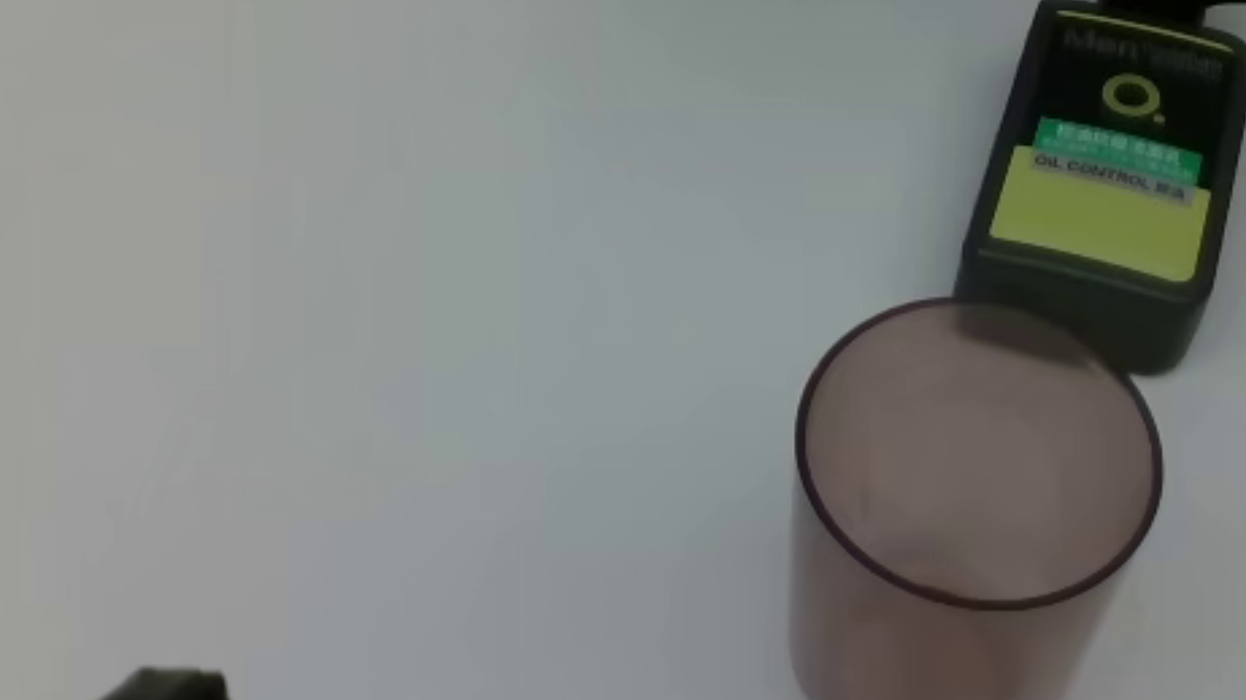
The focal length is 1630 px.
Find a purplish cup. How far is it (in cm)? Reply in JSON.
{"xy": [968, 560], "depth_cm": 39.0}
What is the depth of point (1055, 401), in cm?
33.6
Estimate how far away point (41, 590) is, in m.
0.401
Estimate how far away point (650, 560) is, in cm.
40.8
